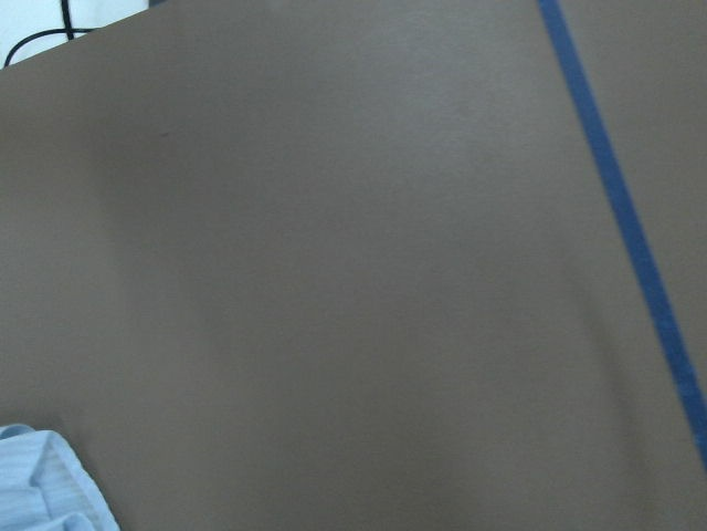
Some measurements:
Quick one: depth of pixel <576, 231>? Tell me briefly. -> Approximately 24.7 cm.
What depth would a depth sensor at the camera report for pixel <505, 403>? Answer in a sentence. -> I'd estimate 24.2 cm.
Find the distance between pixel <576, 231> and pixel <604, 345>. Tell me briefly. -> About 5.5 cm apart.
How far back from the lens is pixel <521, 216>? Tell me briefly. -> Roughly 25.2 cm.
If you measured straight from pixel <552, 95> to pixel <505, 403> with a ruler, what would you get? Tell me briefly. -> Roughly 15.4 cm in a straight line.
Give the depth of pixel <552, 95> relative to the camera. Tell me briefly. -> Close to 25.8 cm.
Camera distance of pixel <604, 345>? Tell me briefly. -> 23.8 cm from the camera.
